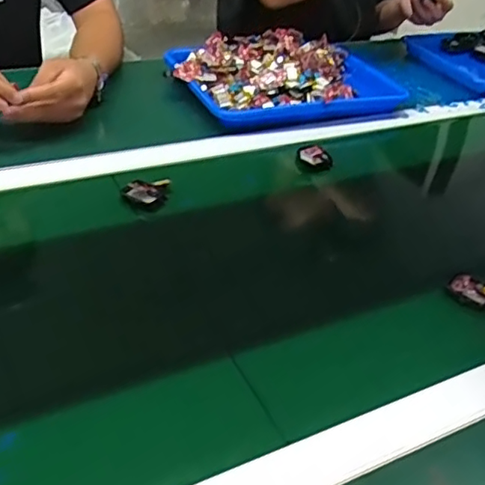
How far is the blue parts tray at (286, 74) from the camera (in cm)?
92.9
